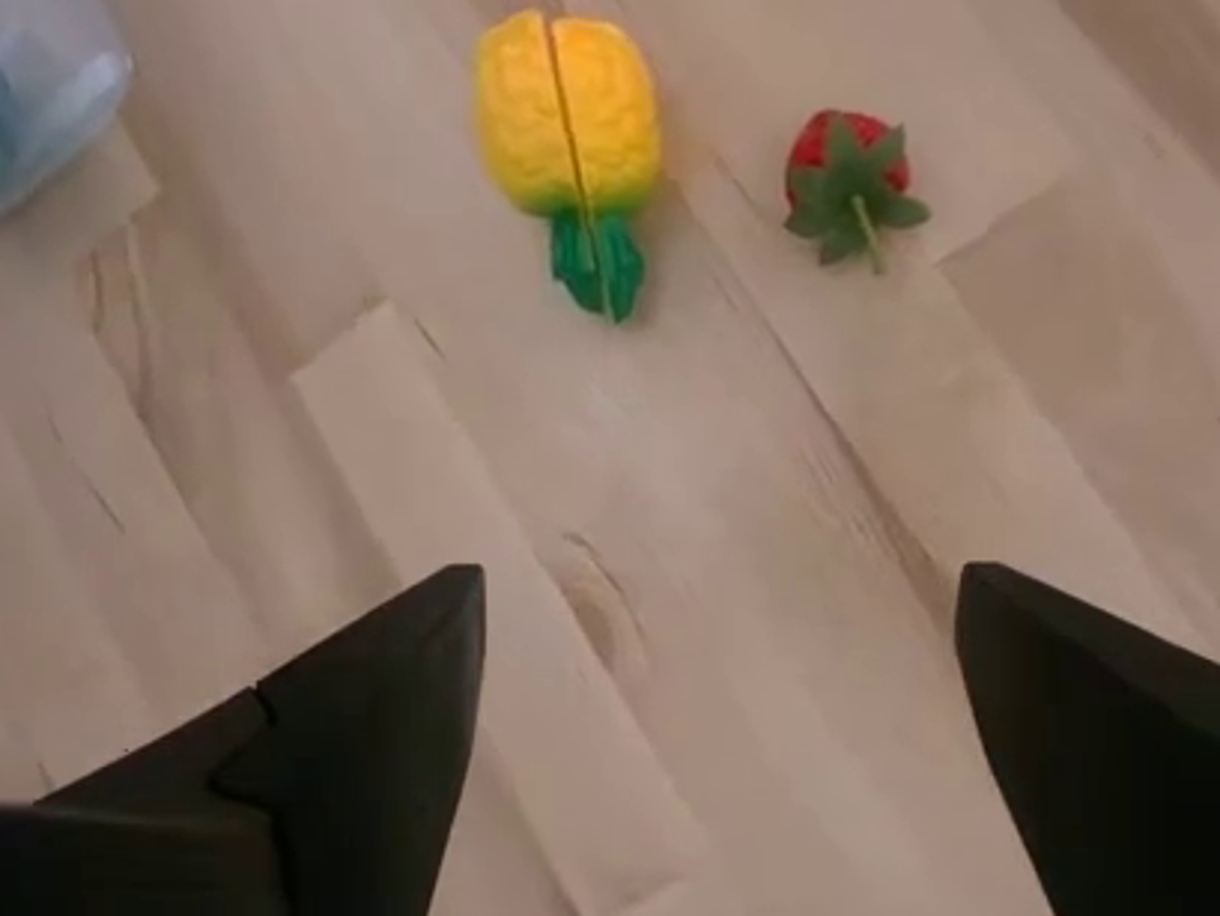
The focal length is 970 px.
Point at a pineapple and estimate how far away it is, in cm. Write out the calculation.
Position in the image: (571, 117)
Edges: (569, 19), (569, 293)
Apparent span = 293 − 19 = 274 px
Real span ≈ 7.0 cm
Distance = focal length × real span / apparent span = 970 × 7.0 / 274 = 24.8 cm
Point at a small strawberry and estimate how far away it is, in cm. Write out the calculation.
Position in the image: (848, 171)
Edges: (846, 259), (870, 117)
Apparent span = √((870 − 846)² + (259 − 117)²) = 144 px
Real span ≈ 3.6 cm
Distance = focal length × real span / apparent span = 970 × 3.6 / 144 = 24.2 cm
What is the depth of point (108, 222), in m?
0.322
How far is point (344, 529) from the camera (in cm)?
29.7
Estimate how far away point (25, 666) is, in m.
0.319
